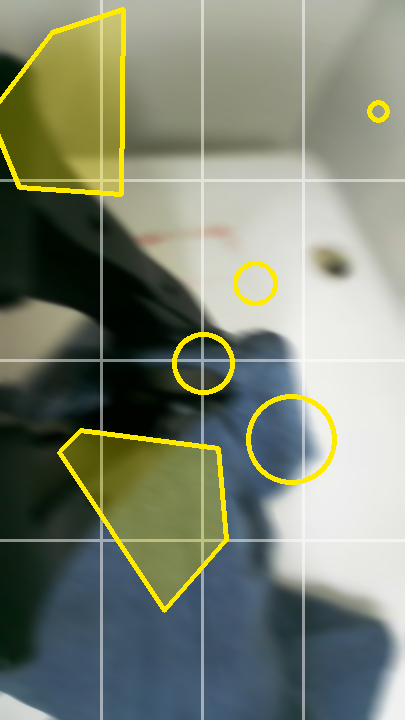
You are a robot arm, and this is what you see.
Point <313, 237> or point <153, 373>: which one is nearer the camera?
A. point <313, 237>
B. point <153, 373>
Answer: B
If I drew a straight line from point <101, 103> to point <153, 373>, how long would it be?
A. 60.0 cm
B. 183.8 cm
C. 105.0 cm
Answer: A
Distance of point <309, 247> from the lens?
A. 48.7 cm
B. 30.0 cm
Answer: A
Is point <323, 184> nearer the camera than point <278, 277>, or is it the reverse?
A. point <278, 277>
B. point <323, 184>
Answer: A
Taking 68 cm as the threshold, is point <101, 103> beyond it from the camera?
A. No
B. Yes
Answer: A
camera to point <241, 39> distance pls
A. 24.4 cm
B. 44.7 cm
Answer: B
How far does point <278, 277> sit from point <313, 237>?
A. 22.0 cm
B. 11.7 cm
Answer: B
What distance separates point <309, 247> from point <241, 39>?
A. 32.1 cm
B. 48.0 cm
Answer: A
